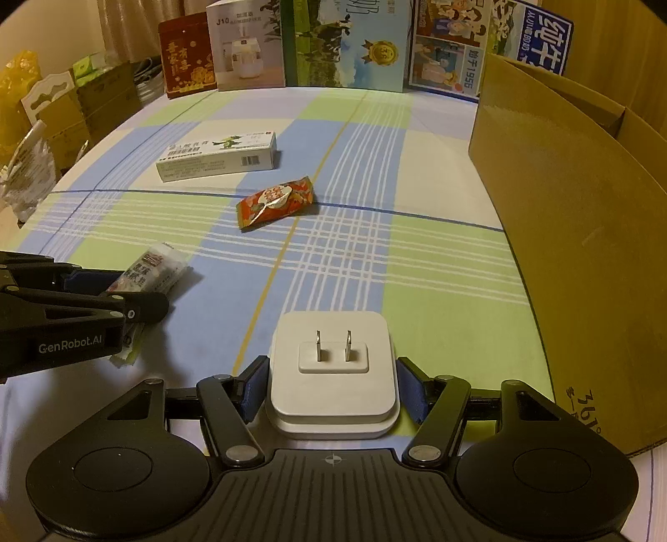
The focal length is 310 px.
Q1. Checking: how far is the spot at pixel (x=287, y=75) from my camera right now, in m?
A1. 0.442 metres.

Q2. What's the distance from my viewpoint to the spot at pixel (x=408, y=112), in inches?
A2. 15.3 inches.

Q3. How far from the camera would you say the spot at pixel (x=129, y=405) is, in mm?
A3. 69 millimetres.

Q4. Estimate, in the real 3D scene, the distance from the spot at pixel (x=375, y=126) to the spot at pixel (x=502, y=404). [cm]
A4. 36.7 centimetres.

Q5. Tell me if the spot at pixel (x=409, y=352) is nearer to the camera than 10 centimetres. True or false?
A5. False.

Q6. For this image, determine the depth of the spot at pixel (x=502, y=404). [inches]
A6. 2.9 inches.

